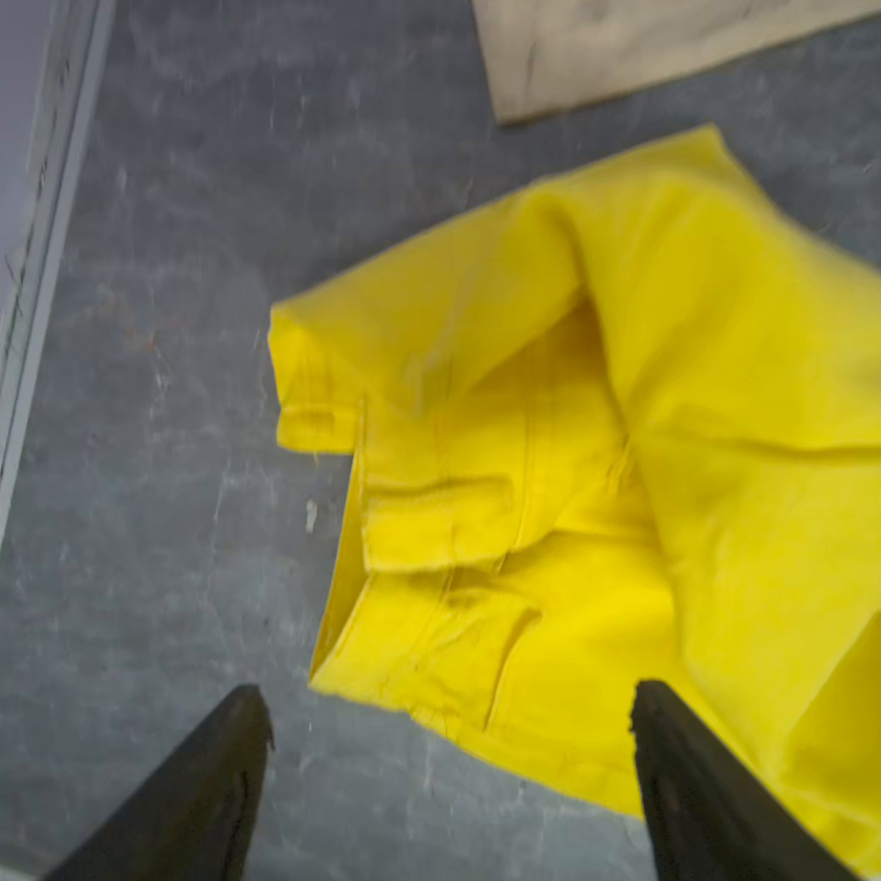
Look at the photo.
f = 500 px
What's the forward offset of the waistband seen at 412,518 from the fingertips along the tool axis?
0.082 metres
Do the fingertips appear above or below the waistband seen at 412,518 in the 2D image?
below
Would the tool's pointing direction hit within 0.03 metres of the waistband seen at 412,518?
yep
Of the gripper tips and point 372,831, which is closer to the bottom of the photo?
point 372,831
